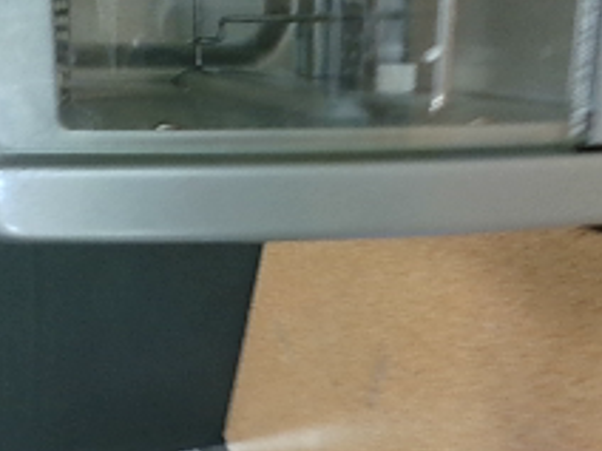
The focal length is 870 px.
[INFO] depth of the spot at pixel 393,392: 0.528 m.
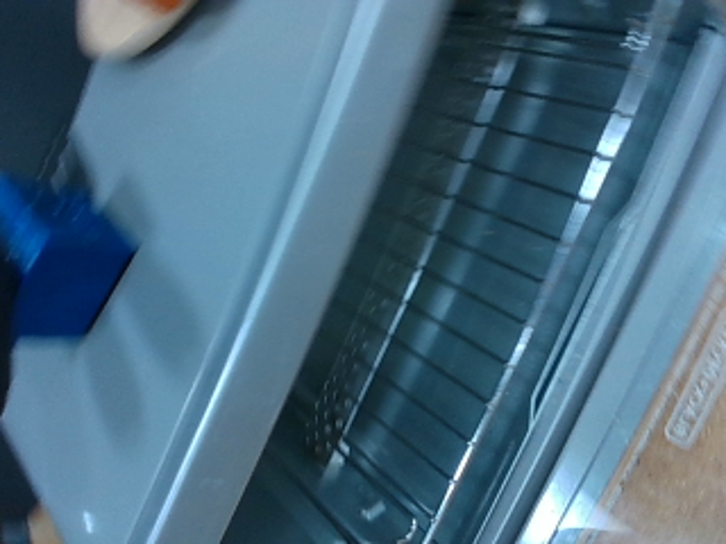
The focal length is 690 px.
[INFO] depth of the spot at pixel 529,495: 0.324 m.
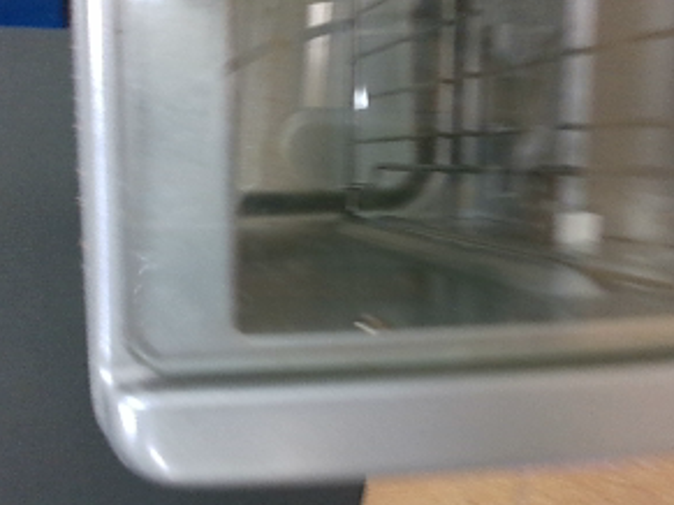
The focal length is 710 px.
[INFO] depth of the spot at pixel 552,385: 0.127 m.
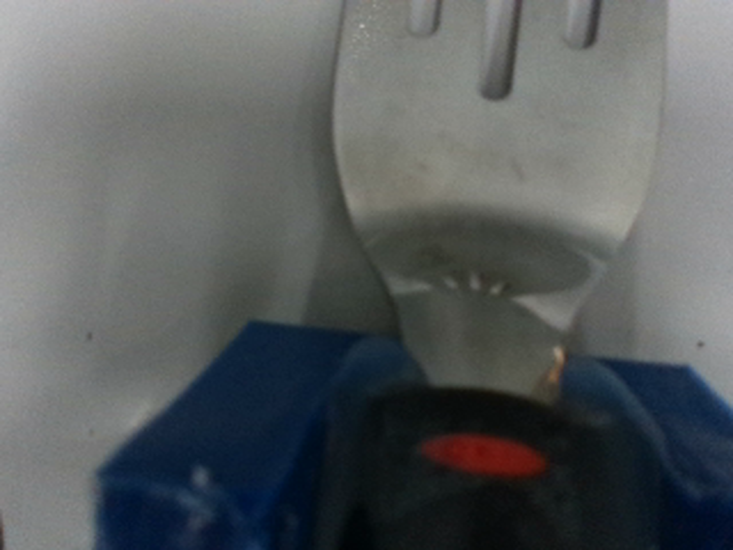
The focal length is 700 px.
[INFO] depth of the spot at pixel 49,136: 0.096 m.
